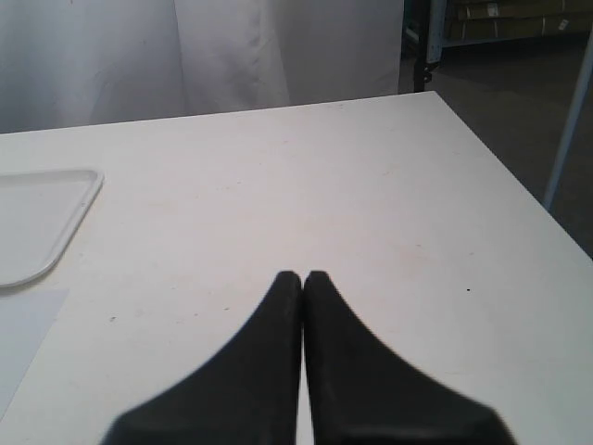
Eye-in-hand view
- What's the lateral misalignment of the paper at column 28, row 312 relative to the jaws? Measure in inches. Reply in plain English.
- The lateral move that lines the hand up with the paper at column 28, row 312 is 8.3 inches to the left.
